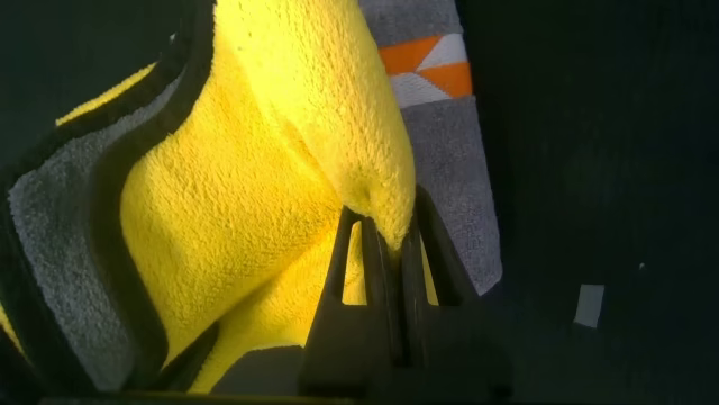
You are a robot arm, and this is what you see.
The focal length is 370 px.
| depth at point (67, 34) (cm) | 25.5 |
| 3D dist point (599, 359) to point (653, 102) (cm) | 16.6 |
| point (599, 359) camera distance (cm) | 24.3 |
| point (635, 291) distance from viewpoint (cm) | 22.6 |
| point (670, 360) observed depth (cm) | 23.0 |
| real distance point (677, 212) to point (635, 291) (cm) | 5.4 |
